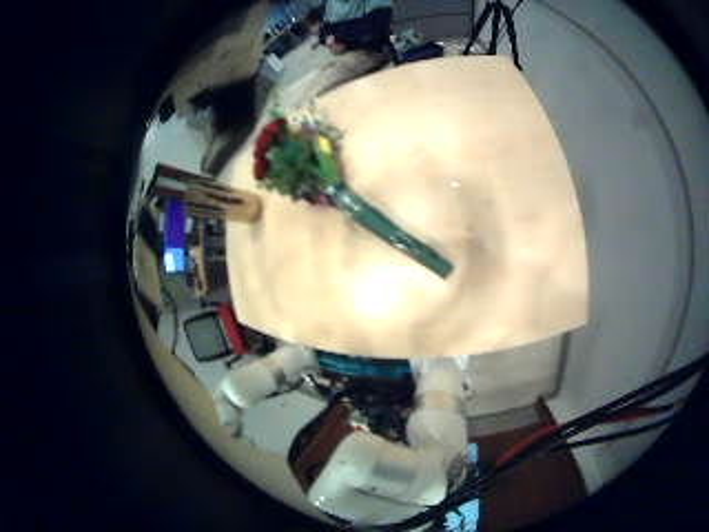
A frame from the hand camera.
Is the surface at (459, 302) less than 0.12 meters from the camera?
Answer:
No
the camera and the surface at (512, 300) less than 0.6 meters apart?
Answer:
Yes
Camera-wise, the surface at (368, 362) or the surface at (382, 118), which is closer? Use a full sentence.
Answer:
Of the surface at (368, 362) and the surface at (382, 118), the one in front from the camera's view is the surface at (382, 118).
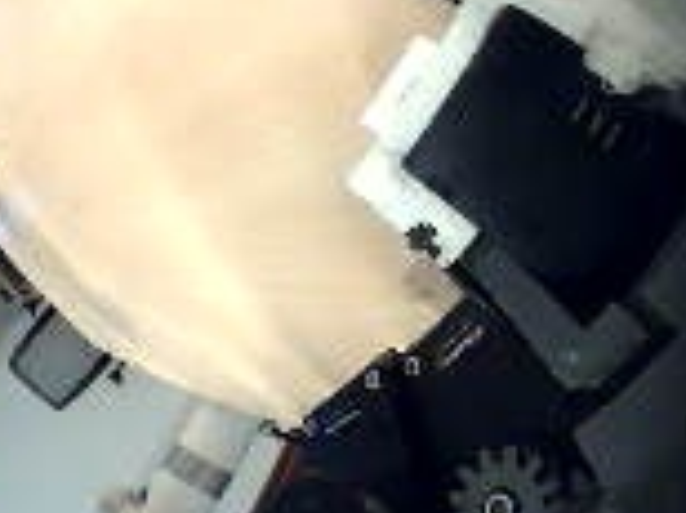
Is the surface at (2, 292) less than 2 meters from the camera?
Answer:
Yes
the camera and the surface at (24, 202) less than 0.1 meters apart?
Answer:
No
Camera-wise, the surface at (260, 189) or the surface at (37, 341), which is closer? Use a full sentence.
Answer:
Of the surface at (260, 189) and the surface at (37, 341), the one in front from the camera's view is the surface at (260, 189).
